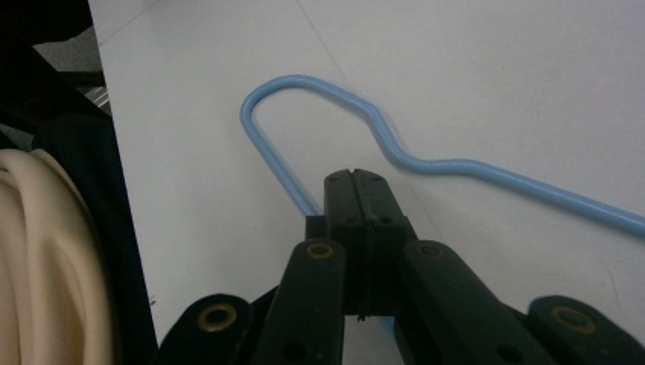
Prompt: From the camera, how far is the spot at pixel (451, 95)? In meters, please. Roughly is fine.
Response: Looks like 0.11 m.

Prompt: How much distance separates the camera from the spot at pixel (26, 196)? In meters, please. Roughly is fine.
Response: It's about 0.21 m away.

Prompt: Determine whether the spot at pixel (300, 239) is located at a distance greater than 0.15 m from the camera.
Response: No

Prompt: As seen in the photo, which lies farther from the camera: the spot at pixel (200, 227) or the spot at pixel (574, 274)?
Response: The farther one is the spot at pixel (200, 227).

Prompt: Is the separation between the spot at pixel (475, 139) and the camera under 0.04 m?
Response: No

Prompt: Guess how far the spot at pixel (584, 295) is from the lens. In meters, please. Roughly is fine.
Response: The depth is 0.09 m.

